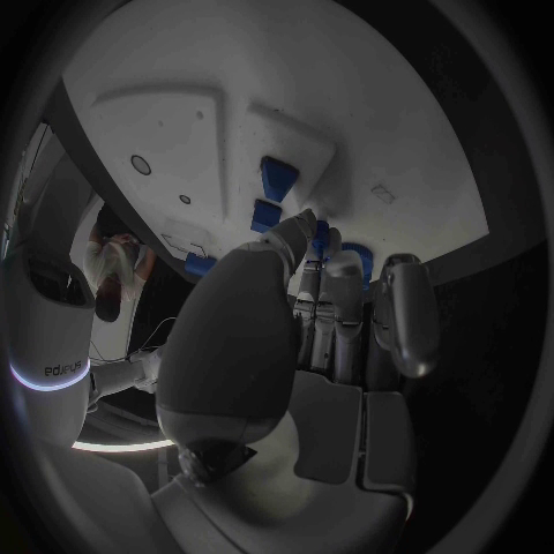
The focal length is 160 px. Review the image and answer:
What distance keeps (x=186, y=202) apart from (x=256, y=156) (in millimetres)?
93

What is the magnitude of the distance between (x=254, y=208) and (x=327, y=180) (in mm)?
56

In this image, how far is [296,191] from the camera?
102mm

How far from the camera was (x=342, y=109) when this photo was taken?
0.057 m

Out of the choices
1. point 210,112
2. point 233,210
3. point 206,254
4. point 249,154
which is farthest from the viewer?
point 206,254

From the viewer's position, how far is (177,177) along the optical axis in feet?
0.340

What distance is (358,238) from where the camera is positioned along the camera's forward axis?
142 millimetres

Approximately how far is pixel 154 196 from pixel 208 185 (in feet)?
0.277

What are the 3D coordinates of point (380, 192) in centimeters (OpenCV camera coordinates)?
(7.1, -4.8, 9.1)

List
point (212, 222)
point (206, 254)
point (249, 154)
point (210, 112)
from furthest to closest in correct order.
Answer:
point (206, 254)
point (212, 222)
point (249, 154)
point (210, 112)

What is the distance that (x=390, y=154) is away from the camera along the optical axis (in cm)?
6.6

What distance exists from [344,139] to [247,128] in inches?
2.10

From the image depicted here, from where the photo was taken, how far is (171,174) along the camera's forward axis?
10.1cm

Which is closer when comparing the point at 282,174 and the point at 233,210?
the point at 282,174

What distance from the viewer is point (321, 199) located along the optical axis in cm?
11.4

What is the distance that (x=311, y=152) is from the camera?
0.248 feet

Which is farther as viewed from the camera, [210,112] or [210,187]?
[210,187]

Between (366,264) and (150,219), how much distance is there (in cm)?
31.1

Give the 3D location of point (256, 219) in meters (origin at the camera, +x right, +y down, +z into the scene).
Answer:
(-0.017, -0.034, 0.113)

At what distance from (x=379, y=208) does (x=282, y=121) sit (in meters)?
0.087

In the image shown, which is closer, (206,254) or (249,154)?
(249,154)

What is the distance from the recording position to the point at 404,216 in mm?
99

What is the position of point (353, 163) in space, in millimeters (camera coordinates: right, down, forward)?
(45, -56, 80)
